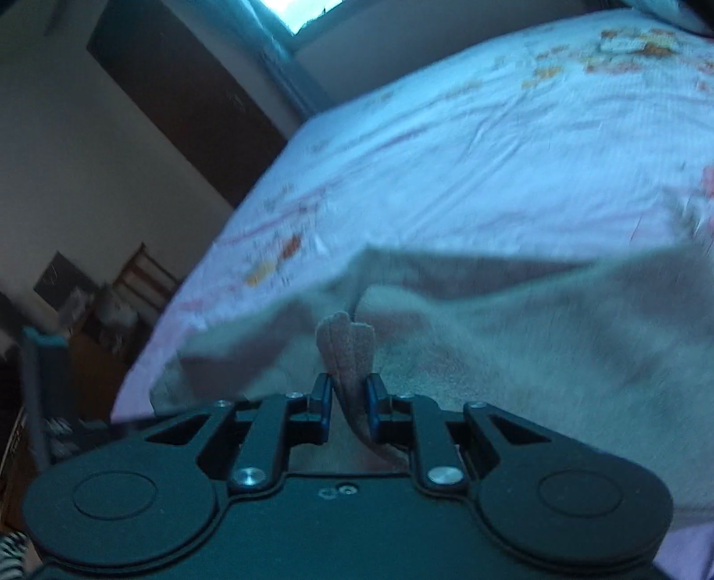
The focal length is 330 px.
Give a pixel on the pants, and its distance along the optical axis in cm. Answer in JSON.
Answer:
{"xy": [535, 357], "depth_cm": 17.9}

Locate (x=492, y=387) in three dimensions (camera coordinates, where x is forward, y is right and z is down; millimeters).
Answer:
(183, 87, 51)

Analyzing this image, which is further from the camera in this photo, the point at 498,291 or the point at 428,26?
the point at 428,26

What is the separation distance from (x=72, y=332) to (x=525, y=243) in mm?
1906

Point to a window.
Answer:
(303, 14)

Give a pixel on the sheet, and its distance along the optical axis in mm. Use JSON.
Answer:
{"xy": [491, 156], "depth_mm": 365}

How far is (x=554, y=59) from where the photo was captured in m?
0.45

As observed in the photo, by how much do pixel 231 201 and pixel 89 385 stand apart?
1780 millimetres

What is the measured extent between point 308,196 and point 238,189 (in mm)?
1960

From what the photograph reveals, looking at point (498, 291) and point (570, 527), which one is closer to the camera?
point (570, 527)

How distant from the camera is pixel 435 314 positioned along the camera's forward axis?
0.23m

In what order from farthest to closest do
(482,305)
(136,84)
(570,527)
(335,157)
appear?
(136,84) > (335,157) > (482,305) > (570,527)

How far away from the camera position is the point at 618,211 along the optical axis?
0.670 feet

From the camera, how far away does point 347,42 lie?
4.372 ft

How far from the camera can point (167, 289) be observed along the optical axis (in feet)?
6.61

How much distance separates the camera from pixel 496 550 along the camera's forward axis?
0.04 m

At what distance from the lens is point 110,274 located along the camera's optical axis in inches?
68.54

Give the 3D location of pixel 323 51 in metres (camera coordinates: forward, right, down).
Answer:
(1.402, -0.132, -1.334)

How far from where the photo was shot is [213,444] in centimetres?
6.9

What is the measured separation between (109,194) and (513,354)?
244.8cm
